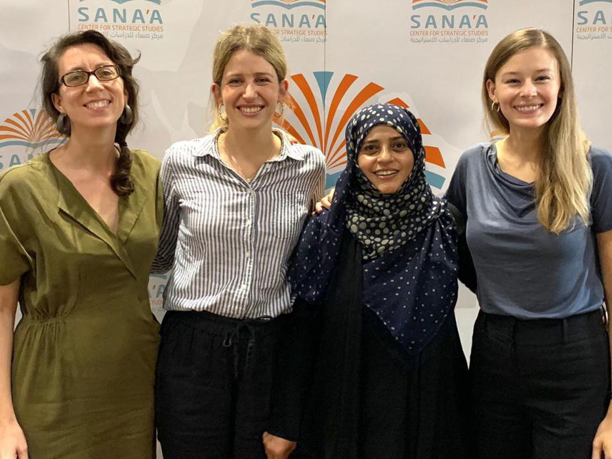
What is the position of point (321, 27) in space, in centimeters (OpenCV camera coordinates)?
(7, -88, 266)

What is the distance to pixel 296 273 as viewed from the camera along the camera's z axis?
71.4 inches

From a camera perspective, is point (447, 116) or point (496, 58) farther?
point (447, 116)

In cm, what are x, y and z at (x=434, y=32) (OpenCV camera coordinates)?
(55, -84, 256)

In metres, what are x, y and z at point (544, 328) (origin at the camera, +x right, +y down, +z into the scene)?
(0.66, 0.27, 1.65)

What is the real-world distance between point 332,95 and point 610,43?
115 centimetres

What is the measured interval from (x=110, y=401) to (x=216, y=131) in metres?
0.90

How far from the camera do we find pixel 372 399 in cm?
174

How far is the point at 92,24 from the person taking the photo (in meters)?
2.55

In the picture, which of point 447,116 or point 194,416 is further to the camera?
point 447,116

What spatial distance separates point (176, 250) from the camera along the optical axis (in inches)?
80.0

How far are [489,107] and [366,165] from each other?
479mm

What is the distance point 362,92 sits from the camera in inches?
105

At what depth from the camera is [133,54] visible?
2607 millimetres

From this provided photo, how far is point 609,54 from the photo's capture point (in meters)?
2.37

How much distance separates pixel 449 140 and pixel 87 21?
1593mm

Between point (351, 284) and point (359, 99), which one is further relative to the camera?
point (359, 99)

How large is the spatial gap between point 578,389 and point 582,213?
48 centimetres

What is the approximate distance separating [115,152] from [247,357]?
78 cm

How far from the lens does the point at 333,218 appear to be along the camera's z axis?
1.79 metres

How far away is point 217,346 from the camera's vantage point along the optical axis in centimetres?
179
